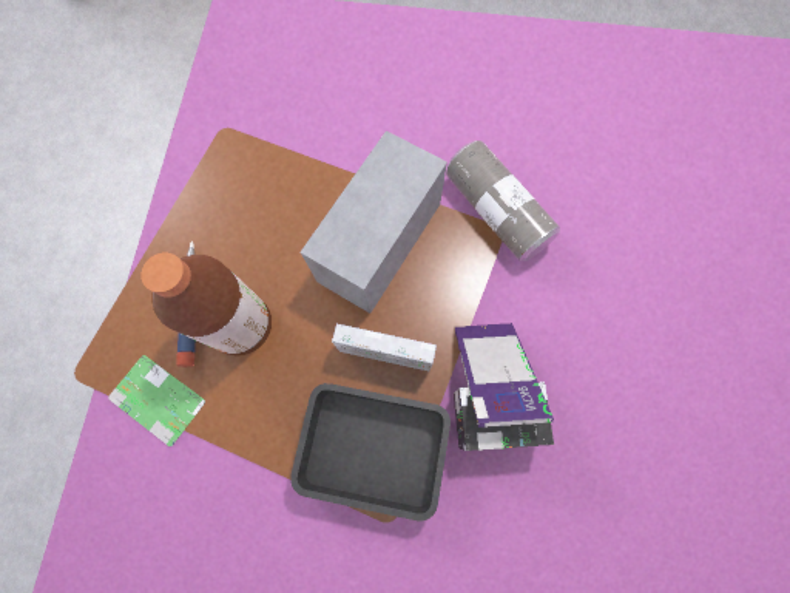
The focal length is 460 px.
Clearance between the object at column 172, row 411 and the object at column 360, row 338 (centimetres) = 14.4
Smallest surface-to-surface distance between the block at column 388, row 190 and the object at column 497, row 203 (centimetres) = 2.0
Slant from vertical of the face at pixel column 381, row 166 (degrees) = 90
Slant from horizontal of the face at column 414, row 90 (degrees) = 0
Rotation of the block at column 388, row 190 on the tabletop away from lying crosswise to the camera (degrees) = 59
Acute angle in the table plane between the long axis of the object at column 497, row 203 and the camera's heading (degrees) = 33
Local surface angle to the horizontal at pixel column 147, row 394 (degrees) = 0
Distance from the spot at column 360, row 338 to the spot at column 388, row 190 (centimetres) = 14.1
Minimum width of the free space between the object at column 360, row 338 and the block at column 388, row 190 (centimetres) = 2.9
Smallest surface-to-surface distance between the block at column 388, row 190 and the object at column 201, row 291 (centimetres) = 5.8
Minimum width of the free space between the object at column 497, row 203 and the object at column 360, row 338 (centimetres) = 13.3
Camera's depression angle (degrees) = 74
